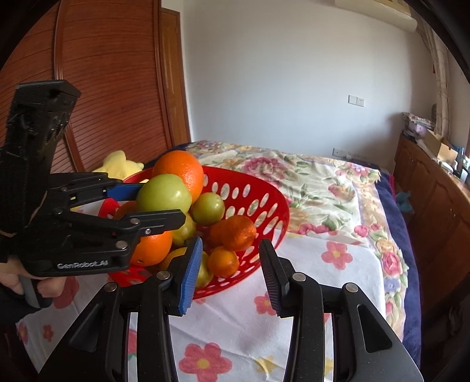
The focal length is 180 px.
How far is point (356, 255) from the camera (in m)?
0.228
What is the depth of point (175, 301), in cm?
6.3
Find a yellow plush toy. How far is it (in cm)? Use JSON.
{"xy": [119, 164], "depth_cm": 63.7}
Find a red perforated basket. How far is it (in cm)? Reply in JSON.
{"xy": [264, 194], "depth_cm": 24.4}
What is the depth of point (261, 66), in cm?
151.1
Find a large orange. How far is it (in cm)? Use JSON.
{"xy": [180, 169], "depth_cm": 22.8}
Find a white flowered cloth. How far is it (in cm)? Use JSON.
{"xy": [324, 279], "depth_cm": 20.7}
